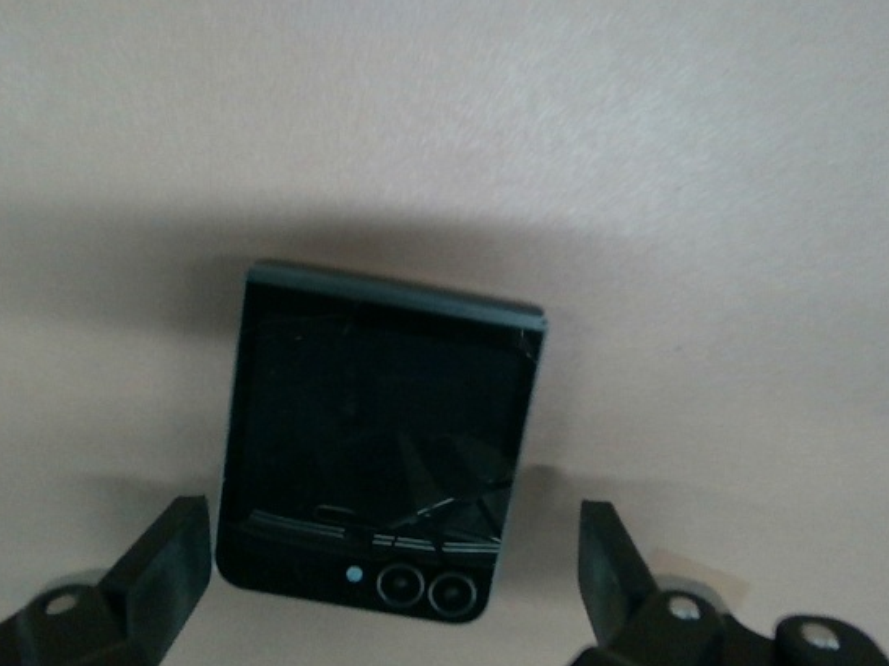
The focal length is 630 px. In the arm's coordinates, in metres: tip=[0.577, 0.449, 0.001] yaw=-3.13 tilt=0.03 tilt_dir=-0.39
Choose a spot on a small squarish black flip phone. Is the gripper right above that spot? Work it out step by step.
Small squarish black flip phone: pixel (379, 445)
Spot straight below the gripper: (399, 514)
Offset right in the image ≈ -0.004 m
Offset up in the image ≈ 0.023 m
Image right, in the arm's axes = (cos(yaw), sin(yaw)) = (cos(-3.13), sin(-3.13)) = (-1.000, -0.012)
Image up, in the arm's axes = (-sin(yaw), cos(yaw)) = (0.012, -1.000)
Move = offset right × image right + offset up × image up = -0.004 × (-1.000, -0.012) + 0.023 × (0.012, -1.000) = (0.004, -0.023) m
Goal = tip + move = (0.577, 0.449) + (0.004, -0.023) = (0.581, 0.426) m
Distance to move = √(0.004² + (-0.023)²) = 0.023 m
Lined up (within 0.02 m)? 0.023 ≥ 0.02, so no
